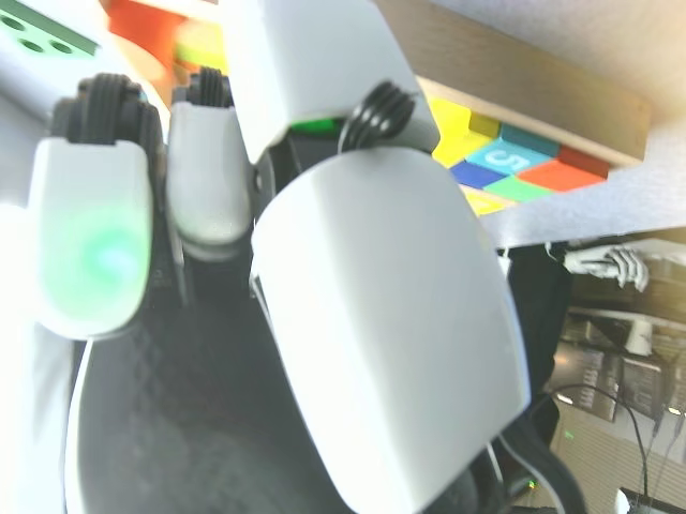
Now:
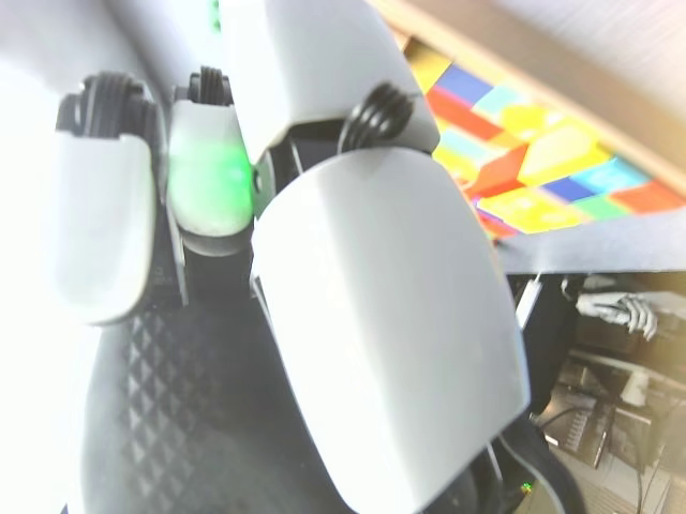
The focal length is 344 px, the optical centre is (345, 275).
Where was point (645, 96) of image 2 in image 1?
[527, 48]
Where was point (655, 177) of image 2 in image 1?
[564, 148]
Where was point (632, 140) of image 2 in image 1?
[517, 110]
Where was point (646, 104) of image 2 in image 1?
[530, 58]
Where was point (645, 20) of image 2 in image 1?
out of view
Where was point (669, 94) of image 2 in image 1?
[554, 40]
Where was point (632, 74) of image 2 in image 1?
[498, 22]
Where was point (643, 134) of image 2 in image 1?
[531, 98]
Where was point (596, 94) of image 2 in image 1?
[453, 59]
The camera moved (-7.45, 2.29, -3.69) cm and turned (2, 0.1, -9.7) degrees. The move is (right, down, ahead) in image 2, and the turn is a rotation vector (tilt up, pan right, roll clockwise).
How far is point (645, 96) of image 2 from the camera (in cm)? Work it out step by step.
Same point in image 1: (527, 48)
Lens distortion: too large to triangulate
Depth by eye ≈ 17.1 cm
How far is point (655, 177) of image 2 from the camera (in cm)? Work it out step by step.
Same point in image 1: (564, 148)
Lens distortion: too large to triangulate
Depth by eye ≈ 18.9 cm
